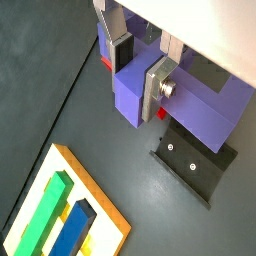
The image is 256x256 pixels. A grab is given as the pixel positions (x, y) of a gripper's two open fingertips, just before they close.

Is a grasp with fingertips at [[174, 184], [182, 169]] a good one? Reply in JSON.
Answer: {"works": true}

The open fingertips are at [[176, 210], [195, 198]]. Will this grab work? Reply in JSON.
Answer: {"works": false, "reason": "finger_hits_object"}

